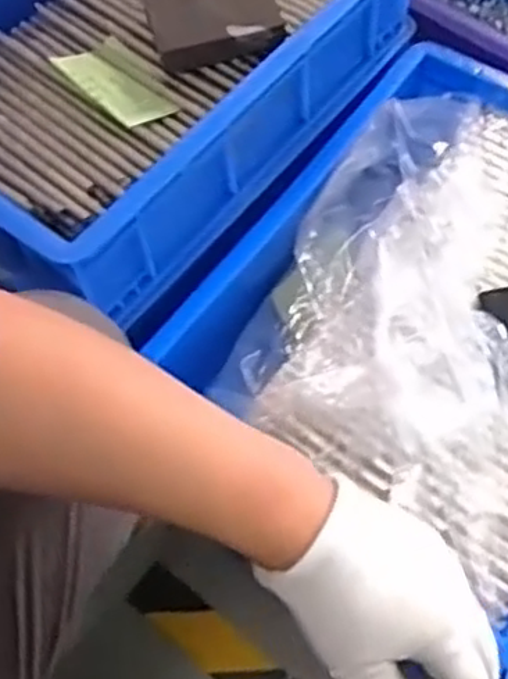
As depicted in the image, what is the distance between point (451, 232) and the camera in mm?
600

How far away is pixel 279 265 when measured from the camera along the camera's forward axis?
0.666 metres

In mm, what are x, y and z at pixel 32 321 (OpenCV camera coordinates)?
(-97, -9, 382)

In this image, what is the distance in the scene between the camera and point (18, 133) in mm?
602

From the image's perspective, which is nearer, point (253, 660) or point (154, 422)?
point (154, 422)

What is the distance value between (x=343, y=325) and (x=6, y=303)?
0.899 feet

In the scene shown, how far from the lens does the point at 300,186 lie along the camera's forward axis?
0.653 meters

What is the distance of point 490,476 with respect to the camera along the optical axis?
562 millimetres

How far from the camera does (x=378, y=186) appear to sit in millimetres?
682

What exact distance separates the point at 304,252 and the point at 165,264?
11.3 centimetres

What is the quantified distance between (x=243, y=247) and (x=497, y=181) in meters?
0.210

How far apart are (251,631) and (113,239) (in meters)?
0.440

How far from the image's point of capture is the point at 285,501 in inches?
15.34

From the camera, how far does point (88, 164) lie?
582 mm

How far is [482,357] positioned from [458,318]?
3.1cm

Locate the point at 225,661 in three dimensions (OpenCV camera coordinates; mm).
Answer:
(-24, 280, 814)

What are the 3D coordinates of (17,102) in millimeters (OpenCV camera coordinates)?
(-174, -175, 613)

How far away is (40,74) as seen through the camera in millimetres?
628

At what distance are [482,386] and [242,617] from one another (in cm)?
36.9
